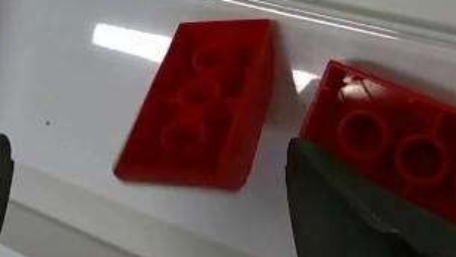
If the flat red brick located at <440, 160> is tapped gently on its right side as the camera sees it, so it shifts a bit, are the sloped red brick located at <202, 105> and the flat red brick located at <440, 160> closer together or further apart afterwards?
closer together

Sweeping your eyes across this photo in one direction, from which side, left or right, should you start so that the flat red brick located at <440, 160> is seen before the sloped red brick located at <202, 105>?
right

